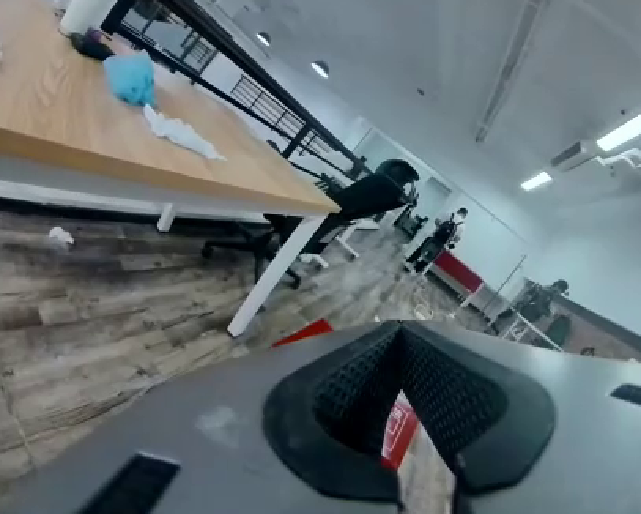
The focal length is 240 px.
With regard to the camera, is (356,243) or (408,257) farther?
(408,257)

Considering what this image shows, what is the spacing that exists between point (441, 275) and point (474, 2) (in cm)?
500.5

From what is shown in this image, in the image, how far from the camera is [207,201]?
424 millimetres

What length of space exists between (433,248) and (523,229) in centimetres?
217.5

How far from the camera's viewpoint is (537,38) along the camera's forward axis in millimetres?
1178

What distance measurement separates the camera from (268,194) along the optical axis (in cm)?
53.5

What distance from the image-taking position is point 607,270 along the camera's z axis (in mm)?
1862

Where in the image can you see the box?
[396,431]

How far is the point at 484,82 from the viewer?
2.529 metres

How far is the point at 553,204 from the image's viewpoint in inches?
140.00

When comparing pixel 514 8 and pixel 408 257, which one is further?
pixel 408 257

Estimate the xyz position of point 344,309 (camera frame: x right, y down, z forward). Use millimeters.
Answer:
(176, 420, 1930)

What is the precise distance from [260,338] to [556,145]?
15.561ft

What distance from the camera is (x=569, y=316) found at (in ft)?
7.650

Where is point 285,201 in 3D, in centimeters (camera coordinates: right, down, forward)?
(-9.1, -13.8, 61.1)

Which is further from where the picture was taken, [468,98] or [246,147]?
[468,98]

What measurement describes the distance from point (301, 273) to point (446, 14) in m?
3.729

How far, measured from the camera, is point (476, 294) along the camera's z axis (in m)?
4.483
